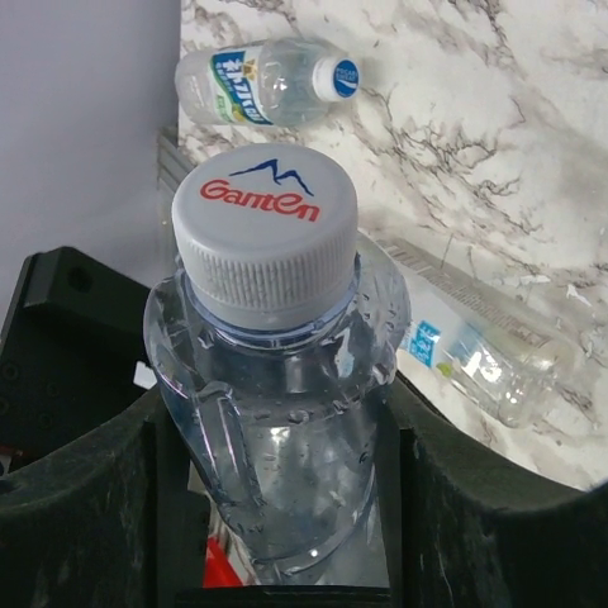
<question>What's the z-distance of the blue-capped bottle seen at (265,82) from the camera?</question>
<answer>~40.5 centimeters</answer>
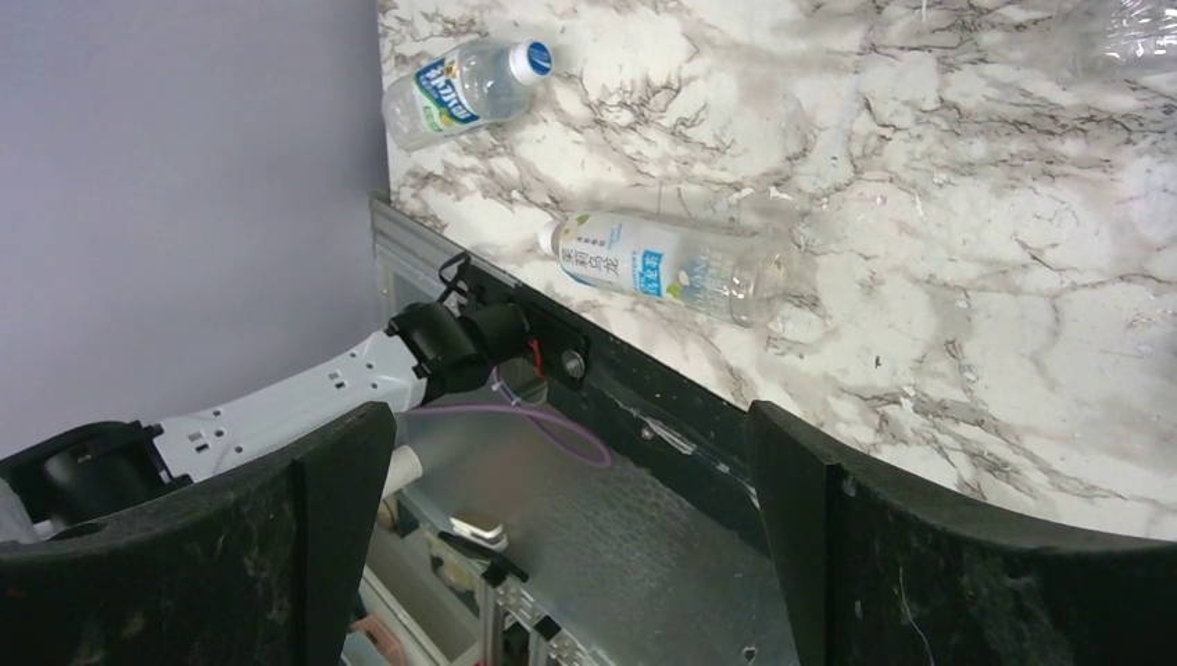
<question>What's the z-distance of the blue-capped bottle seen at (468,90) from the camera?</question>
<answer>~48.2 centimeters</answer>
